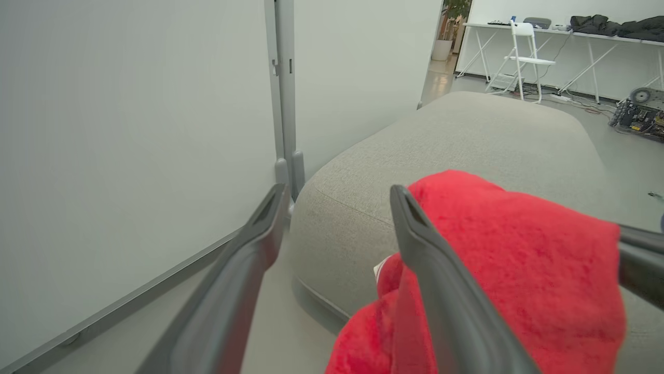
**What's the straight distance from the spot at (138, 72) over to the spot at (56, 205) in cm? Roughly is fine. Reply in plain English.**
About 24 cm, straight-line.

**What's the range from the camera to the spot at (160, 327) in cm? Roughly is fine. Reply in plain English.**
Looks like 53 cm.

**I'm wondering how far the spot at (160, 327) is from the spot at (63, 109). Give it in cm. Roughly is fine. Reply in plain English.**
I'd say 46 cm.

**Quick one: depth of the spot at (56, 205) in cm? Roughly is fine. Reply in plain English.**
37 cm or so.

**Judging from the image, how far is the spot at (86, 161) from the spot at (582, 23) in cm? Roughly is fine. Reply in plain English.**
That's roughly 445 cm.

**Need depth of the spot at (138, 72) from the camera. Give it in cm. Roughly is fine. Reply in plain English.**
Roughly 40 cm.

